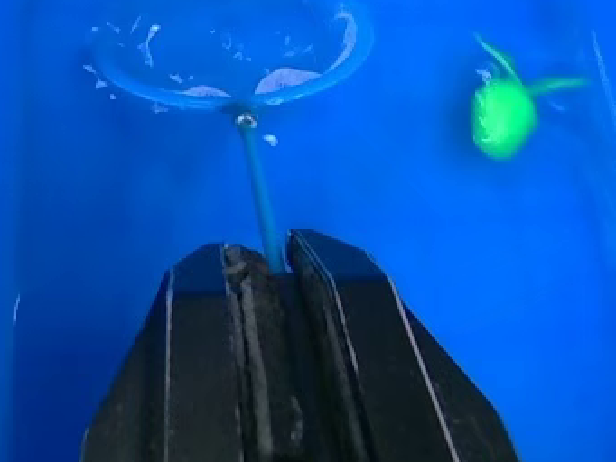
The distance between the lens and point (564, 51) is 210 millimetres.
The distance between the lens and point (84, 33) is 171 millimetres.
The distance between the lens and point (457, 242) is 185 millimetres.
